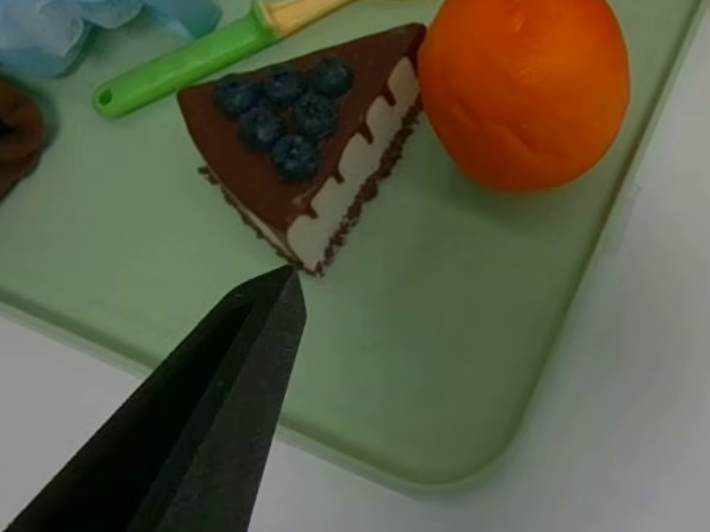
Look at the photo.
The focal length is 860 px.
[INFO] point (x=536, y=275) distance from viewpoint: 32.0 centimeters
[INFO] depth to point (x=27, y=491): 34.5 centimeters
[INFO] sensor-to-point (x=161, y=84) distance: 37.2 centimeters
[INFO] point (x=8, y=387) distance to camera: 35.9 centimeters
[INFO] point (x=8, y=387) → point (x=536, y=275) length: 20.5 centimeters
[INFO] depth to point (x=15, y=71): 38.9 centimeters
